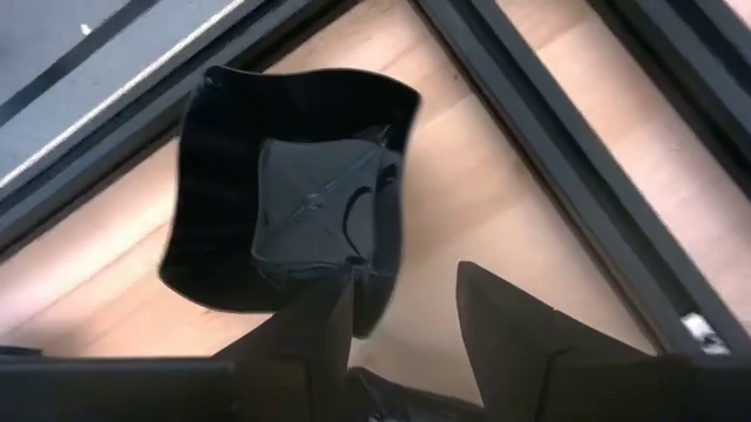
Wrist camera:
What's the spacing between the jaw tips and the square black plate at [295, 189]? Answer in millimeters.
75 mm
